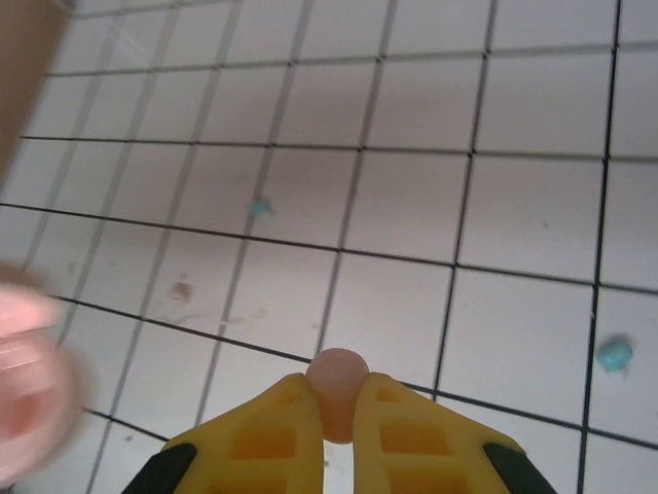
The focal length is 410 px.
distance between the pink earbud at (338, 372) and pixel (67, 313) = 18.8 in
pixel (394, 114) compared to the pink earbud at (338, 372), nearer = the pink earbud at (338, 372)
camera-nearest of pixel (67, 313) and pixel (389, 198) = pixel (389, 198)
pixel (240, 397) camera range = 14.1 in
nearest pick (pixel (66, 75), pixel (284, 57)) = pixel (284, 57)
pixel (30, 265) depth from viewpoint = 19.6 in
